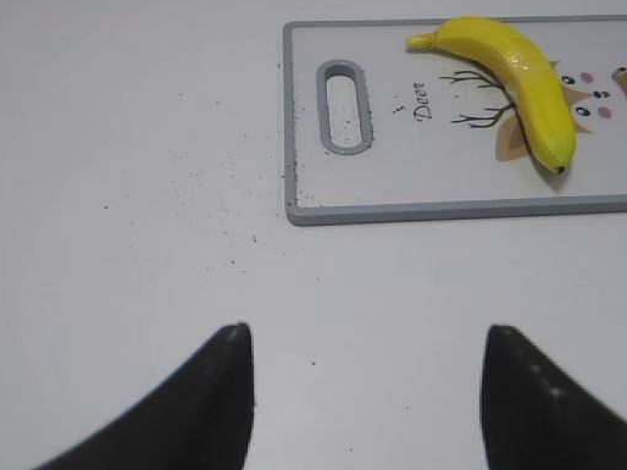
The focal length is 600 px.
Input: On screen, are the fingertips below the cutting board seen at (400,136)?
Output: Yes
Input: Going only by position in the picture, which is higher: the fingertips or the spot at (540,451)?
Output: The fingertips
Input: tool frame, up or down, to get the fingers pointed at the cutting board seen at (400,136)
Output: Down
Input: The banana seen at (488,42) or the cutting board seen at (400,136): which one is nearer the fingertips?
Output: The cutting board
